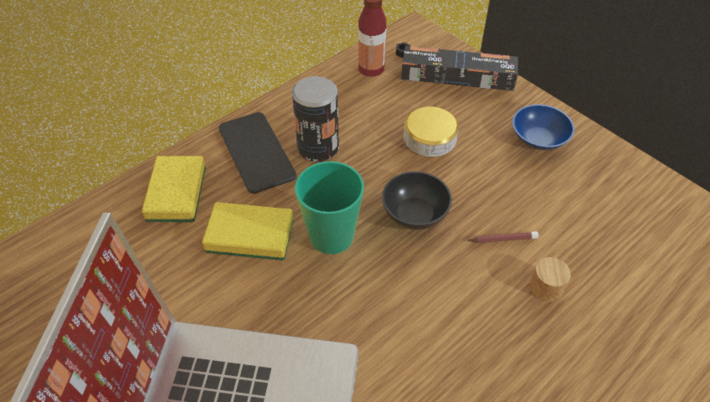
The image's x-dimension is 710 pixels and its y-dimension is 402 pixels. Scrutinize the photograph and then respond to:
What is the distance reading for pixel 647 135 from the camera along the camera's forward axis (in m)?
1.320

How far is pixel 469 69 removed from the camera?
109.2 centimetres

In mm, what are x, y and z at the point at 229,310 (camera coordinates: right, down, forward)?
(-162, 142, 841)

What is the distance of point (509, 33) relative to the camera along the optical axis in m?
1.459

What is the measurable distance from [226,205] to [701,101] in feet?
2.896

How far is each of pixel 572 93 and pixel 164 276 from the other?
968 millimetres

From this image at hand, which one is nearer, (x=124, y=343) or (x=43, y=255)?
(x=124, y=343)

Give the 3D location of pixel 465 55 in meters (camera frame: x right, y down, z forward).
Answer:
(0.191, -0.250, 1.115)

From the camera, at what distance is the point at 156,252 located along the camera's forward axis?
899mm

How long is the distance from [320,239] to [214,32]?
2.035m

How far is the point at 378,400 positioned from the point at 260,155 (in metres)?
0.426

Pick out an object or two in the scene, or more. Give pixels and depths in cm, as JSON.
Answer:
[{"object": "sponge", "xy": [174, 188], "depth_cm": 94.0}, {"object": "pencil", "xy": [504, 237], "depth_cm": 90.4}]

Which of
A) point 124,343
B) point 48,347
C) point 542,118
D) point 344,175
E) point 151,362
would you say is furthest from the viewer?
point 542,118

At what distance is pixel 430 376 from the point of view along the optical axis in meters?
0.784

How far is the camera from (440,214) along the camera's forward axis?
3.031 ft

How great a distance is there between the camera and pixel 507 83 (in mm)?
1101

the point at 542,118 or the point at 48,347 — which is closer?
the point at 48,347

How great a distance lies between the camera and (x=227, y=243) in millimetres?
878
